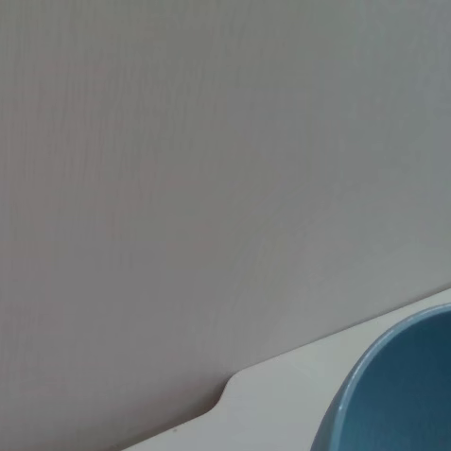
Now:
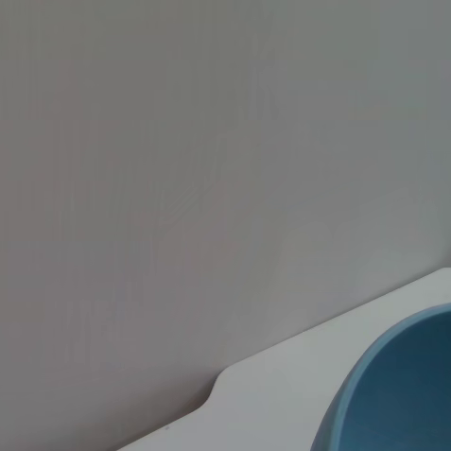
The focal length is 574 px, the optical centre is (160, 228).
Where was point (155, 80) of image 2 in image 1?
[195, 77]
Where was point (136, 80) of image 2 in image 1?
[176, 76]
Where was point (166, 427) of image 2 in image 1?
[174, 430]
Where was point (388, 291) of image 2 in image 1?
[404, 304]
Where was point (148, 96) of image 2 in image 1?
[187, 93]
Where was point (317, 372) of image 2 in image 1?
[329, 384]
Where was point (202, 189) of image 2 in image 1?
[231, 191]
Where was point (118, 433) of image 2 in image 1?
[124, 431]
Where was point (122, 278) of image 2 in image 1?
[142, 277]
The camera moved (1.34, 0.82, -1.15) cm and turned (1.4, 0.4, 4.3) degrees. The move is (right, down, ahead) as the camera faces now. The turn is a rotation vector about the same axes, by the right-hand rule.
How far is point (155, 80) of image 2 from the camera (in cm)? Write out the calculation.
In image 1: (195, 77)
Lens distortion: small
Corrected for the turn = (195, 77) rotated by (-1.4, -0.4, -4.3) degrees = (180, 90)
Disparity in x = 180 - 155 = 25 px
Pixels from centre = 180 - 160 = 20 px
Depth = (focal length × move right - pixels from centre × move ahead) / disparity = (574 × 1.34 - 20 × (-1.15)) / 25 = (769.16 - (-23)) / 25 = 792.16 / 25 = 31.7 cm
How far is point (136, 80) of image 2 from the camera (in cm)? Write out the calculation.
In image 1: (176, 76)
Lens distortion: small
Corrected for the turn = (176, 76) rotated by (-1.4, -0.4, -4.3) degrees = (161, 90)
Disparity in x = 161 - 136 = 25 px
Pixels from centre = 161 - 160 = 1 px
Depth = (focal length × move right - pixels from centre × move ahead) / disparity = (574 × 1.34 - 1 × (-1.15)) / 25 = (769.16 - (-1.15)) / 25 = 770.31 / 25 = 30.8 cm
